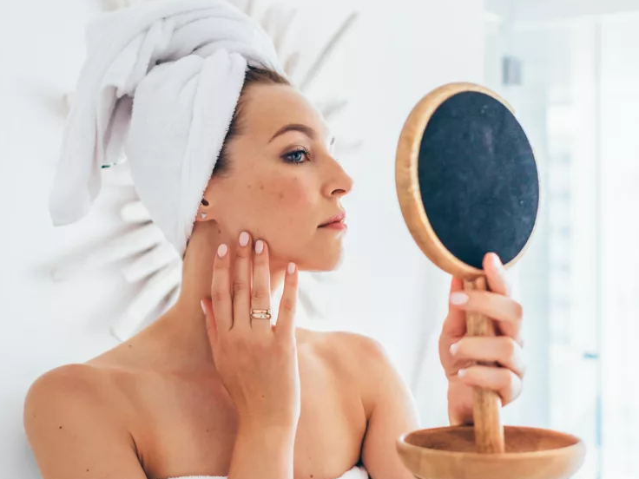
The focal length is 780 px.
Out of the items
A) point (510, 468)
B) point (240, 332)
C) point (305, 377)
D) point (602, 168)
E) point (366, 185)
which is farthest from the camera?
point (602, 168)

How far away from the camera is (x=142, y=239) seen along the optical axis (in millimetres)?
1115

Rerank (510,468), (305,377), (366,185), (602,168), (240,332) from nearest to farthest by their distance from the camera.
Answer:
(510,468), (240,332), (305,377), (366,185), (602,168)

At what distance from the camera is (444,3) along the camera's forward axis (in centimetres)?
178

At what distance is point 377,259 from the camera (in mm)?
1613

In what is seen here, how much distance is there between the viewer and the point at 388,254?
164cm

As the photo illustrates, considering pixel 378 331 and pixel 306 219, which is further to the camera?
pixel 378 331

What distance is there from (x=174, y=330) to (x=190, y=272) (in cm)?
7

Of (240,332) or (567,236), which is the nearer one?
(240,332)

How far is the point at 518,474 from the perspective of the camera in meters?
0.53

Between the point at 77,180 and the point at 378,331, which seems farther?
the point at 378,331

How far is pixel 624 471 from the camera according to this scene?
2.08 meters

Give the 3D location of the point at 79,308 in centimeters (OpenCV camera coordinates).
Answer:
(-32, 9, 104)

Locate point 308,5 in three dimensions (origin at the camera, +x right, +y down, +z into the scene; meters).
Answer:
(-0.02, -0.43, 1.45)

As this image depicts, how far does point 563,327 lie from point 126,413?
5.10ft

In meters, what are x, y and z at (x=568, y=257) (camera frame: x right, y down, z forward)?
(0.70, 0.05, 2.17)

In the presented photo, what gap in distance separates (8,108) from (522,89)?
1578mm

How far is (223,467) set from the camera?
3.04 feet

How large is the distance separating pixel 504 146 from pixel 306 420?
20.5 inches

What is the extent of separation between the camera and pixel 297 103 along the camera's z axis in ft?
3.16

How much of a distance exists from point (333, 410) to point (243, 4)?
2.26 ft

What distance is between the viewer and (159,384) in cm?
94

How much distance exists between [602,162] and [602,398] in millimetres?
651
